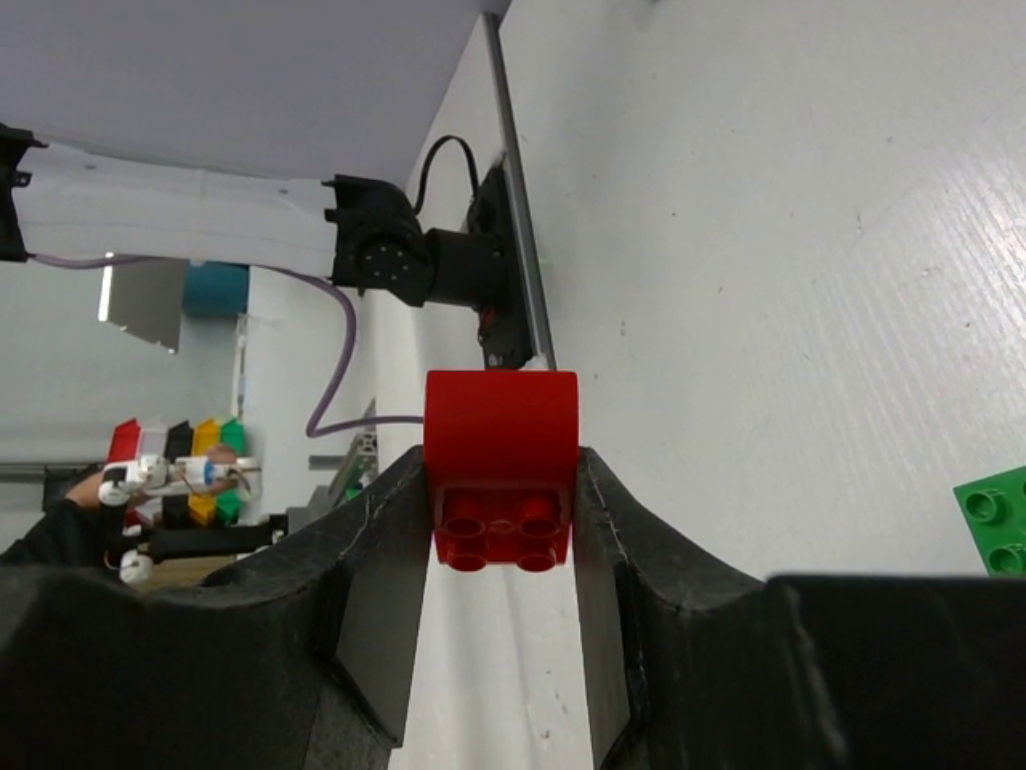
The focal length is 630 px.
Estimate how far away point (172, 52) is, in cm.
64.0
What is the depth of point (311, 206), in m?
0.457
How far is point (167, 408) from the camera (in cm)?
244.0
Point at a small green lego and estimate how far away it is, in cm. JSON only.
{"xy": [991, 501], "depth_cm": 17.8}
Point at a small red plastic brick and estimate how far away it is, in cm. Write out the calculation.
Pixel: (500, 429)
Endpoints: (427, 471), (574, 471)
Apparent span = 574 - 427 = 147 px
Real span: about 3.0 cm
Depth = focal length * real span / apparent span = 630 * 3.0 / 147 = 12.9 cm
